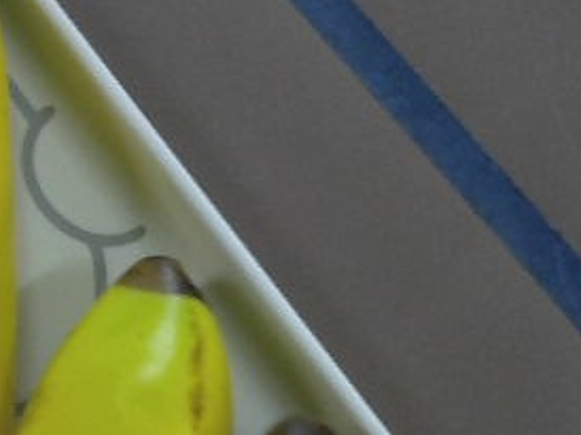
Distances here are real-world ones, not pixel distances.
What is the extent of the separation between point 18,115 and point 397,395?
89 millimetres

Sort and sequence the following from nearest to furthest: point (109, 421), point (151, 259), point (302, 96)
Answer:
1. point (109, 421)
2. point (151, 259)
3. point (302, 96)

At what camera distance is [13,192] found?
0.605 ft

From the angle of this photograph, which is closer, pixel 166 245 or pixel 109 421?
pixel 109 421

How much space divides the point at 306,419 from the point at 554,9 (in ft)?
0.316

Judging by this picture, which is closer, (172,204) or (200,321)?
(200,321)

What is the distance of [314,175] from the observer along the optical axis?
19.1 cm

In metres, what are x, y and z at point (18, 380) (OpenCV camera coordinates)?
(-0.049, 0.030, 0.177)

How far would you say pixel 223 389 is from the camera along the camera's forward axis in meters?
0.159

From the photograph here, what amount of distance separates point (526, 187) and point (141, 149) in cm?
7.5

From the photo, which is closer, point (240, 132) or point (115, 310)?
point (115, 310)

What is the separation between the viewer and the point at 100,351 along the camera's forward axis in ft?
0.503

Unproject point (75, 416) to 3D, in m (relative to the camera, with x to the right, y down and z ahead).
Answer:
(-0.033, 0.030, 0.148)

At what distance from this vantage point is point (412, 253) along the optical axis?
0.620 ft

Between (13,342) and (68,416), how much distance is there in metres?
0.023

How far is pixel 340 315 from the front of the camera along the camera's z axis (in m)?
0.185

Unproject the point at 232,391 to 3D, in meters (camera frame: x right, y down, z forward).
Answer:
(-0.010, 0.029, 0.164)

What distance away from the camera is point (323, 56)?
0.644 feet

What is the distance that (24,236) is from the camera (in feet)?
0.600

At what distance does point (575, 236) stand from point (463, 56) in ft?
0.137

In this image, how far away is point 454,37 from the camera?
7.84 inches

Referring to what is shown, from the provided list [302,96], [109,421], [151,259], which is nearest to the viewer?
[109,421]

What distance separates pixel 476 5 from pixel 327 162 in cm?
4.5
